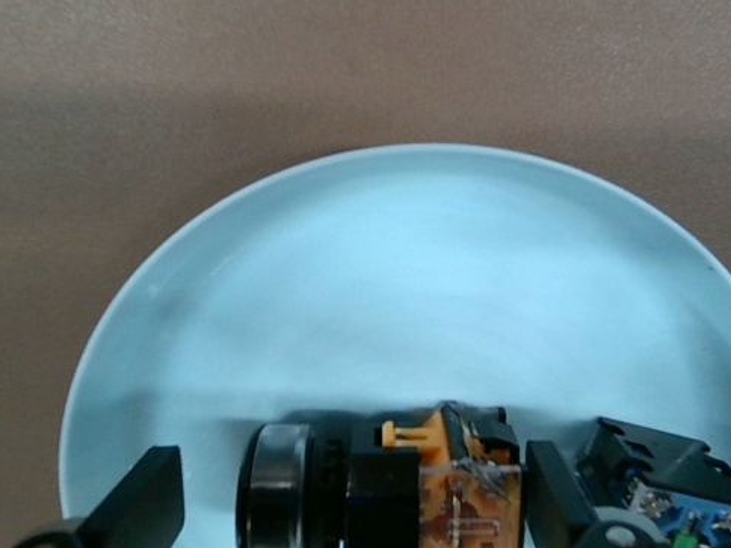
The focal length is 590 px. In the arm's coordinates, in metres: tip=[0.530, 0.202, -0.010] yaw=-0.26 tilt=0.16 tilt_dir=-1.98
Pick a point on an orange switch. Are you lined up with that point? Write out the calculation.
Orange switch: at (468, 518)
Going straight down, the gripper lands at: (357, 455)
Offset right in the picture ≈ 0.028 m
Offset up in the picture ≈ 0.002 m
Picture right, in the arm's axes = (cos(yaw), sin(yaw)) = (cos(-0.26), sin(-0.26)) = (0.966, -0.257)
Picture up, in the arm's axes = (-sin(yaw), cos(yaw)) = (0.257, 0.966)
Move = offset right × picture right + offset up × picture up = 0.028 × (0.966, -0.257) + 0.002 × (0.257, 0.966) = (0.028, -0.005) m
Goal = tip + move = (0.530, 0.202) + (0.028, -0.005) = (0.558, 0.197) m
Distance to move = √(0.028² + (-0.005)²) = 0.028 m
Lined up (within 0.02 m)? 0.028 ≥ 0.02, so no
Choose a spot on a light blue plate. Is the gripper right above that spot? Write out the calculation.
Light blue plate: at (437, 257)
Going straight down, the gripper lands at: (357, 455)
Offset right in the picture ≈ 0.023 m
Offset up in the picture ≈ 0.059 m
Picture right, in the arm's axes = (cos(yaw), sin(yaw)) = (cos(-0.26), sin(-0.26)) = (0.966, -0.257)
Picture up, in the arm's axes = (-sin(yaw), cos(yaw)) = (0.257, 0.966)
Move = offset right × picture right + offset up × picture up = 0.023 × (0.966, -0.257) + 0.059 × (0.257, 0.966) = (0.037, 0.051) m
Goal = tip + move = (0.530, 0.202) + (0.037, 0.051) = (0.567, 0.253) m
Distance to move = √(0.037² + 0.051²) = 0.063 m
Lined up (within 0.02 m)? 0.063 ≥ 0.02, so no
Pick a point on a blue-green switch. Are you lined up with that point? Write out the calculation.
Blue-green switch: at (662, 494)
Going straight down, the gripper lands at: (357, 455)
Offset right in the picture ≈ 0.074 m
Offset up in the picture ≈ 0.007 m, after correcting for the viewing angle (in raw pixels, the point is below the landing spot)
Picture right, in the arm's axes = (cos(yaw), sin(yaw)) = (cos(-0.26), sin(-0.26)) = (0.966, -0.257)
Picture up, in the arm's axes = (-sin(yaw), cos(yaw)) = (0.257, 0.966)
Move = offset right × picture right + offset up × picture up = 0.074 × (0.966, -0.257) + 0.007 × (0.257, 0.966) = (0.073, -0.012) m
Goal = tip + move = (0.530, 0.202) + (0.073, -0.012) = (0.603, 0.190) m
Distance to move = √(0.073² + (-0.012)²) = 0.074 m
Lined up (within 0.02 m)? 0.074 ≥ 0.02, so no
